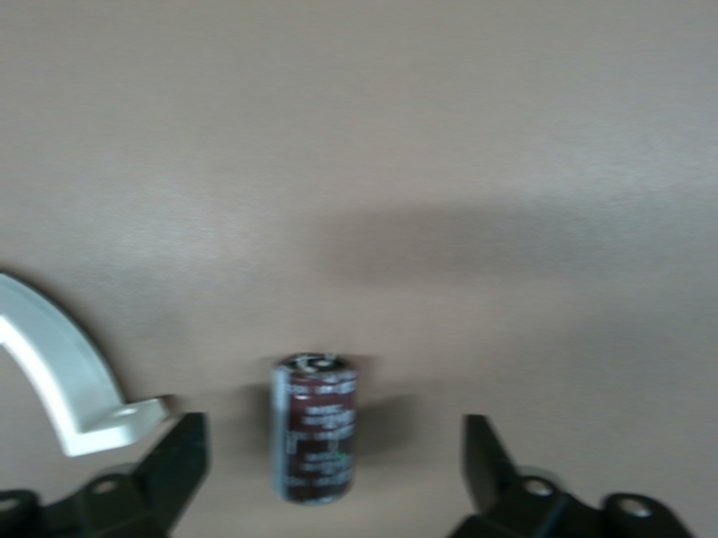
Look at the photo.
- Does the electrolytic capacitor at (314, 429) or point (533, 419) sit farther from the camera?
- Point (533, 419)
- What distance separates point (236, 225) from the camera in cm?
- About 16.9cm
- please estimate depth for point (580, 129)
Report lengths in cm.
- About 16.8cm
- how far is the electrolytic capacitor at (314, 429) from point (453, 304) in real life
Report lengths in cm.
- About 7.1cm
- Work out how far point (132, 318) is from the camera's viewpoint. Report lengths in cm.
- About 17.2cm
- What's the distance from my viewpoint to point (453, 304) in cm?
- About 17.3cm
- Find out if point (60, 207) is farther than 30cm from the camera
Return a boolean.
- False
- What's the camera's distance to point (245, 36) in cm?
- About 16.4cm
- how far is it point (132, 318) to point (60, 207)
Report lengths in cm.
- About 5.1cm
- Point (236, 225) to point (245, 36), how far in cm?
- About 7.2cm
